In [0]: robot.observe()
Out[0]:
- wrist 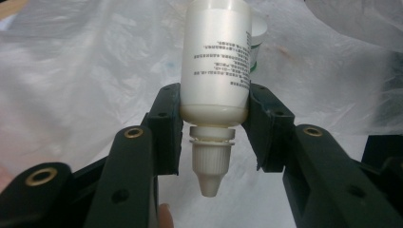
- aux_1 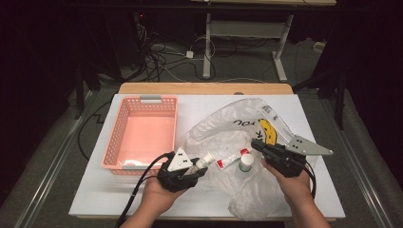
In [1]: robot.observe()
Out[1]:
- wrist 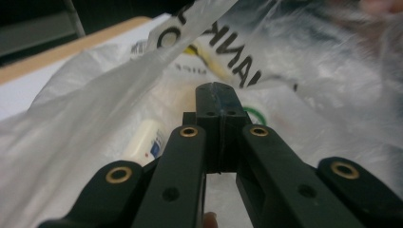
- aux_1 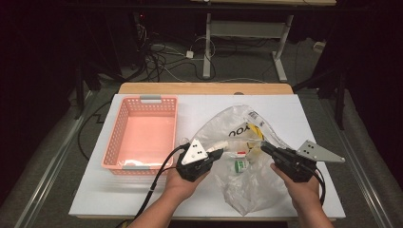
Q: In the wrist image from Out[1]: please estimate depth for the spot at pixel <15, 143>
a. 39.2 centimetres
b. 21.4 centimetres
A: b
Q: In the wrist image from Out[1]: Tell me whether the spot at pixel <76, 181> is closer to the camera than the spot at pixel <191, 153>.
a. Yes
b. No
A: b
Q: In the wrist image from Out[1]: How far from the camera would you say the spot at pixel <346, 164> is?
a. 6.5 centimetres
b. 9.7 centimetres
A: a
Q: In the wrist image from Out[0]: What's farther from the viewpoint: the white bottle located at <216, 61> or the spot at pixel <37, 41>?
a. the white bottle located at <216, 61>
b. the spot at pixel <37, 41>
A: b
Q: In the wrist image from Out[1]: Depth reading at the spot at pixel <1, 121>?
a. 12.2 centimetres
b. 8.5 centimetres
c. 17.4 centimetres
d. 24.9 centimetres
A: d
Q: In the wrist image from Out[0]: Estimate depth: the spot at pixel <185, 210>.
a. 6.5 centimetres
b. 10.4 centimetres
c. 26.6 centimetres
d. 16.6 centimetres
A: d
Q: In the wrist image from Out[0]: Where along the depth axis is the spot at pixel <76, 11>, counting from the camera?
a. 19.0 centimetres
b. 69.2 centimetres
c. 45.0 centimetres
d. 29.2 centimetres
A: d
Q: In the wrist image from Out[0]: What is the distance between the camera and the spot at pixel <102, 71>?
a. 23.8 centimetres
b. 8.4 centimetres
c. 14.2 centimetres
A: a
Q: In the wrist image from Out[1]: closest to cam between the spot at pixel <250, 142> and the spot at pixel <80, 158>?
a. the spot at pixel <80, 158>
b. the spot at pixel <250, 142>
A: b
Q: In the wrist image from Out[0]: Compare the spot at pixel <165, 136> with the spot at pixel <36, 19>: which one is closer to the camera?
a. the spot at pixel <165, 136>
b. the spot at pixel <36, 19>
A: a
